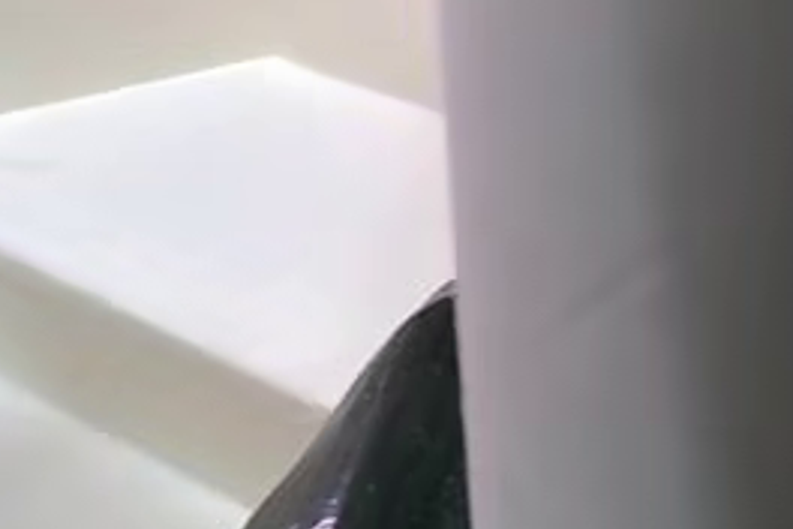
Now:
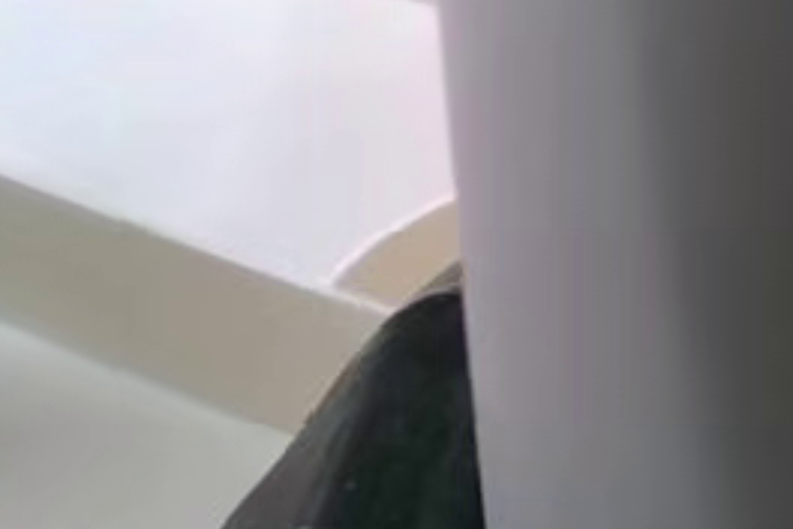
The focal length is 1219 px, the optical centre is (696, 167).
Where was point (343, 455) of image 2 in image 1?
on the gripper
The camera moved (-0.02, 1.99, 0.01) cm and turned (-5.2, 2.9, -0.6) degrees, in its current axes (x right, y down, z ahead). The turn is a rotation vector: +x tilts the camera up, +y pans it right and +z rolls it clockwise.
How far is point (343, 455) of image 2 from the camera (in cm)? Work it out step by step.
Match in image 1: it moves with the camera, so can't triangulate
Depth ~ 6.4 cm
